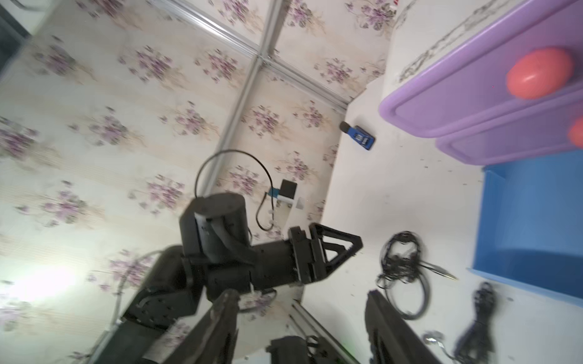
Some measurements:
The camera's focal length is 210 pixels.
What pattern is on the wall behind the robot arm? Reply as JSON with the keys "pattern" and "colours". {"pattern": "floral", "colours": ["cream", "purple", "beige"]}
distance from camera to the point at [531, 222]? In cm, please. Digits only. 22.9
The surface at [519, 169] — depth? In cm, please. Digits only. 25.5
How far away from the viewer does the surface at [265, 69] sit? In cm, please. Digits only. 80.3
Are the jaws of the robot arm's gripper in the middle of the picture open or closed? The jaws look partly open, with a gap between them.
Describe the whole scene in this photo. A black robot arm with a gripper reaches over a pale surface, with flower-patterned wallpaper behind it. Dark cables or cords and a small blue object lie on the surface. On the right is a purple unit with rounded red knobs, next to something blue that looks like an open drawer or bin.
